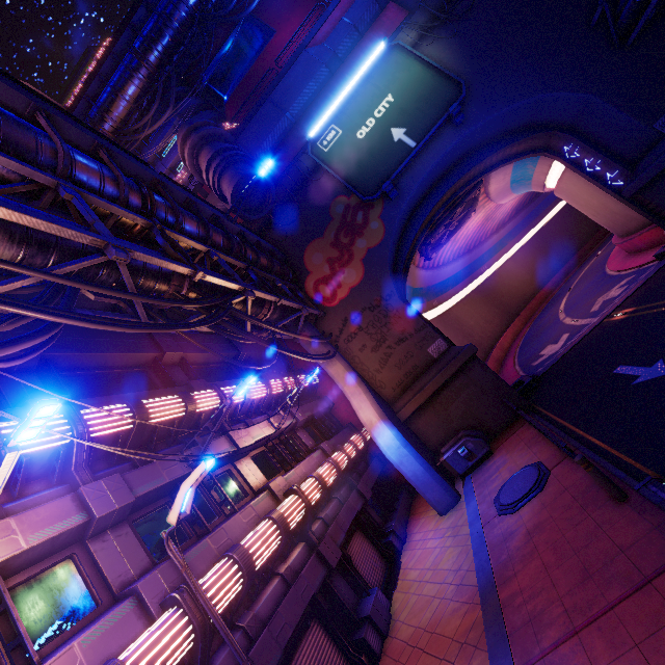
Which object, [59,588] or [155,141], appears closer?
[59,588]

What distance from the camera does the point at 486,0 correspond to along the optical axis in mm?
17812

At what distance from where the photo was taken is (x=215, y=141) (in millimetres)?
19578

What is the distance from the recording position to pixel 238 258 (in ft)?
47.6

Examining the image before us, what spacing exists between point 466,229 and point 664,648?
3591cm

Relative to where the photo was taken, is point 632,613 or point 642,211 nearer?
point 632,613

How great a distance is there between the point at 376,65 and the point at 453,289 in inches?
1060

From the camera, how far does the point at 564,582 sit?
6316mm

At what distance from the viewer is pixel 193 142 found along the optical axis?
19.3 metres

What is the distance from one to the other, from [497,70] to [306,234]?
1318 cm

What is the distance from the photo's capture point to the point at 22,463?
6473 millimetres

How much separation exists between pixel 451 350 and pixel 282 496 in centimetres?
1094

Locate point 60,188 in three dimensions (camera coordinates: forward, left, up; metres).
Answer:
(7.31, 5.98, 3.16)

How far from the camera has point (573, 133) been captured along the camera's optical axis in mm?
18438

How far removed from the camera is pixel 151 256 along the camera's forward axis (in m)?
7.80

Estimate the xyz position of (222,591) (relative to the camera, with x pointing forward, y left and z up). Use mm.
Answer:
(6824, 2250, -5321)

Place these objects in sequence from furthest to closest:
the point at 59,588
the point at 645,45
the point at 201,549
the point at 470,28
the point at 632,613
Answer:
the point at 470,28 → the point at 645,45 → the point at 201,549 → the point at 59,588 → the point at 632,613

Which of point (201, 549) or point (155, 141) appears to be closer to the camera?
point (201, 549)

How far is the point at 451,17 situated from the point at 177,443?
2432 centimetres

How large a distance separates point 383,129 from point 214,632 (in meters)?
21.6

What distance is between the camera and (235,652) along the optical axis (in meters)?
5.73

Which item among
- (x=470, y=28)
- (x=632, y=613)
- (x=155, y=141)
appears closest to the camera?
(x=632, y=613)

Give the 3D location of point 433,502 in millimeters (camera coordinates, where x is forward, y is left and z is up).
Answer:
(13531, -4123, -6914)
